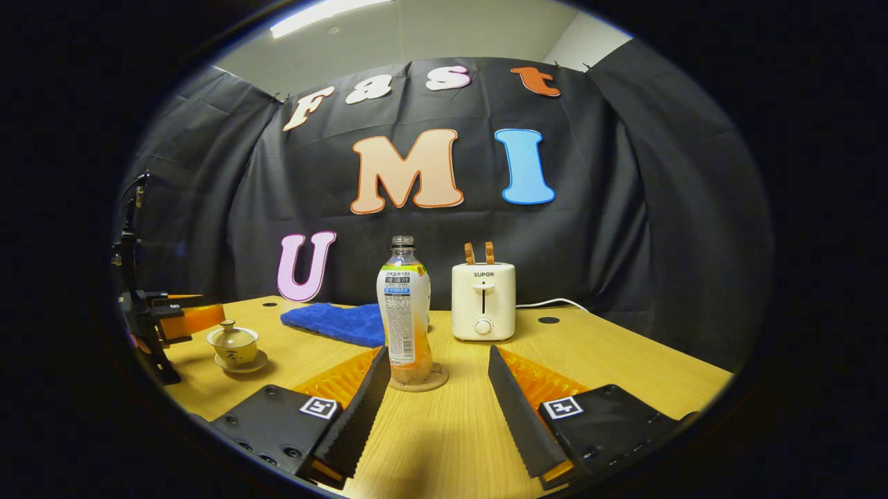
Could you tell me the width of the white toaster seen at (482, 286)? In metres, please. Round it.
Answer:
0.12
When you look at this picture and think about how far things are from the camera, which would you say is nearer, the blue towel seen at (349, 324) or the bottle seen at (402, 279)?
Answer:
bottle
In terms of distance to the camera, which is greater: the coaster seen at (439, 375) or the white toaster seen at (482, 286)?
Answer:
white toaster
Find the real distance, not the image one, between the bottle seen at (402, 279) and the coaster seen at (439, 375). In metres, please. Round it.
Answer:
0.18
